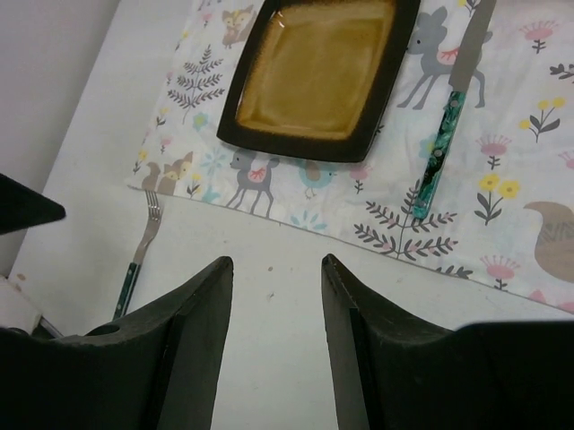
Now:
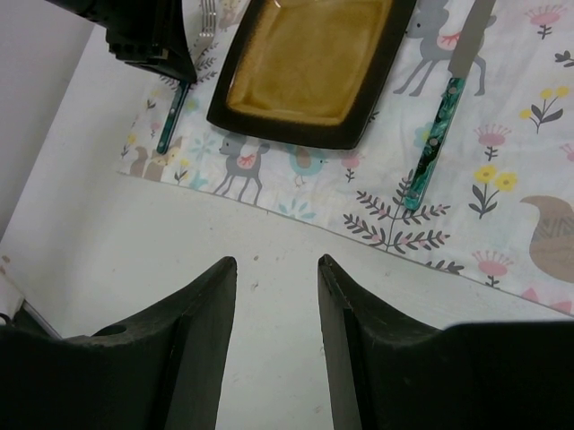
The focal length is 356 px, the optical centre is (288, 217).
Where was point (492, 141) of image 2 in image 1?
[494, 150]
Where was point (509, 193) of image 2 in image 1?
[513, 199]
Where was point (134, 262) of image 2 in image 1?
[150, 275]
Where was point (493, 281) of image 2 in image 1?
[501, 284]
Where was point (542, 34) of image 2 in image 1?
[536, 48]
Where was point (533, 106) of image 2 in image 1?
[531, 116]
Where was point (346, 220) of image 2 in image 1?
[357, 230]
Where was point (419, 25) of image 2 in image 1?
[419, 42]
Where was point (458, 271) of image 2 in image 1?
[467, 276]
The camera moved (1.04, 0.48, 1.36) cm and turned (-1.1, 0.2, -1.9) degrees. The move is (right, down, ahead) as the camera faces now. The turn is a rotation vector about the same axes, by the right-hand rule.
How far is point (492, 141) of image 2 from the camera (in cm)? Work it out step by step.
Same point in image 1: (494, 150)
Lens distortion: small
With the camera's turn undone = (494, 150) rotated by (1.1, -0.2, 1.9) degrees = (495, 150)
Shift in y = 150 − 141 = 9 px, too small to triangulate
Depth by eye ≈ 26.3 cm
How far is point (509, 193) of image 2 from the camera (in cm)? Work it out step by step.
Same point in image 1: (513, 199)
Lens distortion: small
With the camera's turn undone = (513, 199) rotated by (1.1, -0.2, 1.9) degrees = (512, 200)
Shift in y = 200 − 193 = 7 px, too small to triangulate
Depth by eye ≈ 24.9 cm
